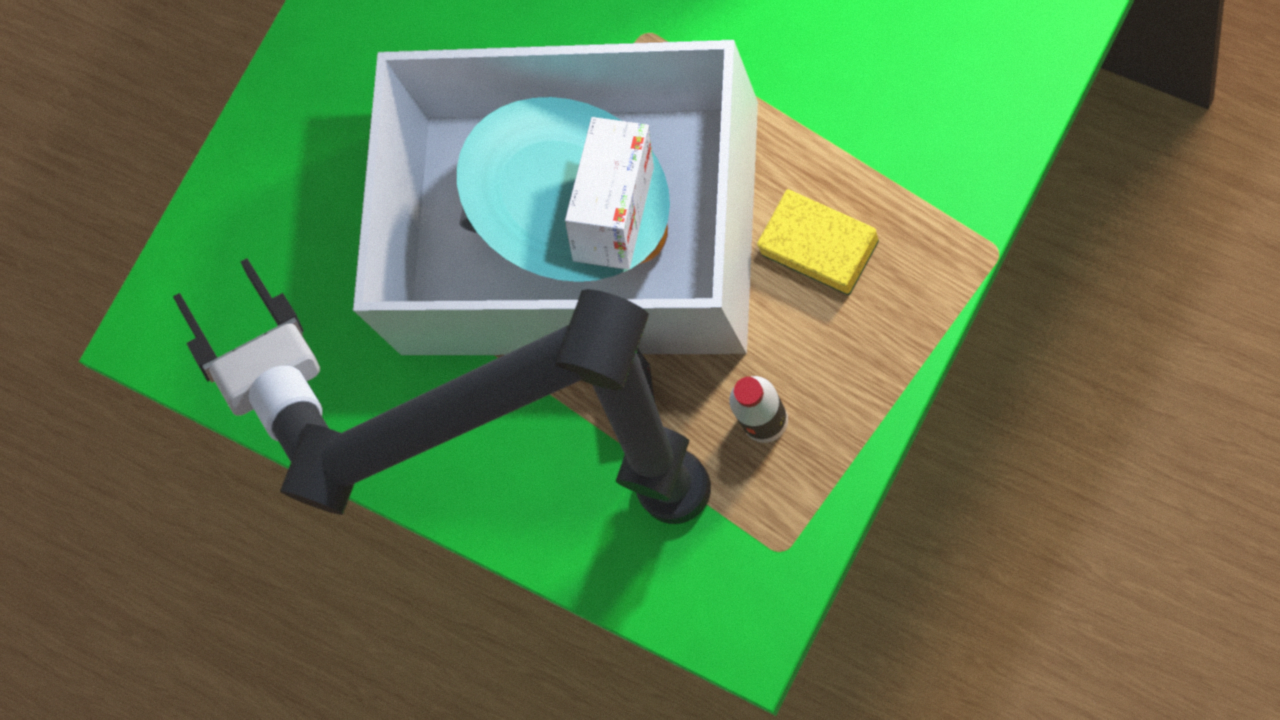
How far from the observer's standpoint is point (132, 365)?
261.1 centimetres

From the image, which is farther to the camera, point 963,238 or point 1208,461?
point 1208,461

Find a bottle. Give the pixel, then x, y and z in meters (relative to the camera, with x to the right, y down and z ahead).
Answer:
(758, 409), at (0.124, 0.052, 2.335)

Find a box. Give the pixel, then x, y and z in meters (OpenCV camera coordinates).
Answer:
(610, 193), at (-0.031, -0.174, 2.320)

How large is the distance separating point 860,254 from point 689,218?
21.0cm

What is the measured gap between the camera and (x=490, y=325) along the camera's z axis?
7.911ft

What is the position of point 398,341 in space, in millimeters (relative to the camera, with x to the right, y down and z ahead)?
(-270, -21, 2491)

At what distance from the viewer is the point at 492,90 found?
8.300ft

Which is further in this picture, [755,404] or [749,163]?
[749,163]

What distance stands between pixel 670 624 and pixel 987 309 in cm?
115.5

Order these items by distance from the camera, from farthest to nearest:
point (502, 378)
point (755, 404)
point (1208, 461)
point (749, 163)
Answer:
point (1208, 461) → point (749, 163) → point (755, 404) → point (502, 378)

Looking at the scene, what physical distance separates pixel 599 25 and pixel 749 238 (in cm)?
33.5

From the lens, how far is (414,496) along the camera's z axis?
2494mm

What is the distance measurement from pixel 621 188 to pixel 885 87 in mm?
379

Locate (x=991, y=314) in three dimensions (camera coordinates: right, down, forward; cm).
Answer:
(53.2, -6.9, 336.9)

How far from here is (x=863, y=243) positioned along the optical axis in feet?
7.974

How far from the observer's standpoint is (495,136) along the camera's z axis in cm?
243.8

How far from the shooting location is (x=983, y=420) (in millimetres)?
3326

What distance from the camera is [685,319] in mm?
2350
